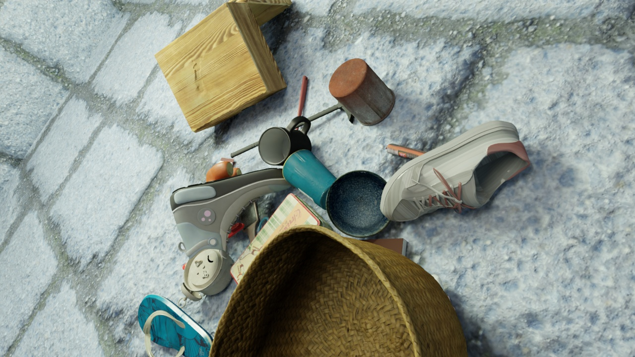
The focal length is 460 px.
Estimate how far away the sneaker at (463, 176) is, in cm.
67.3
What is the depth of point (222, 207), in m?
0.89
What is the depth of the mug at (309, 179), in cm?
87.9
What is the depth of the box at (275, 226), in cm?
86.6
